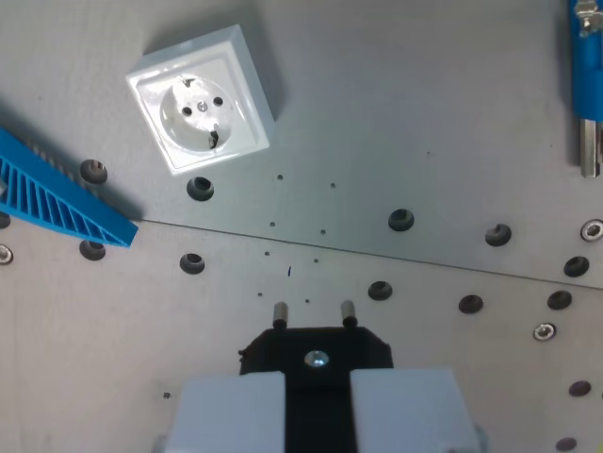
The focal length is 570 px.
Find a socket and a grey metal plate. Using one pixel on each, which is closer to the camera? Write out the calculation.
Socket: at (198, 92), depth ~ 31.7 cm
Grey metal plate: at (426, 108), depth ~ 35.9 cm
Compare the depths: 31.7 < 35.9
Answer: socket
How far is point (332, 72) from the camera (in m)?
0.347
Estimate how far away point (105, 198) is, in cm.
38.8
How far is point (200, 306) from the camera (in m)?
0.432
